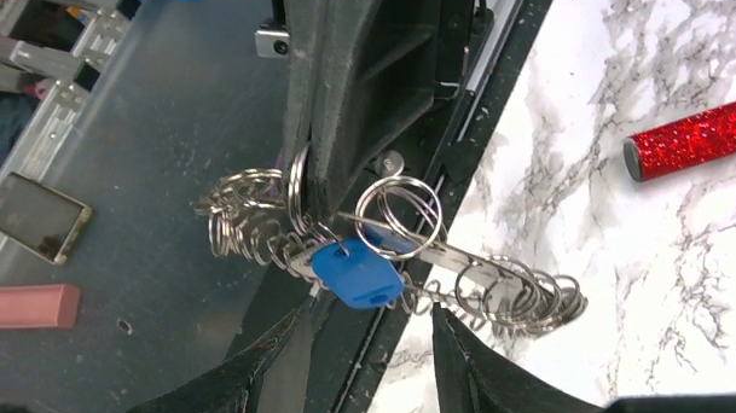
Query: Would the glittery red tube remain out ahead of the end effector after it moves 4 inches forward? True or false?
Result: True
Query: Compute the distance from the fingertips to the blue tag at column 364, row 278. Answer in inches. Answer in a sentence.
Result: The blue tag at column 364, row 278 is located 1.0 inches from the end effector's fingertips.
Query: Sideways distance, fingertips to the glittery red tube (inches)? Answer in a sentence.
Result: Compared with the fingertips, the glittery red tube sits off to the side by 10.4 inches to the right.
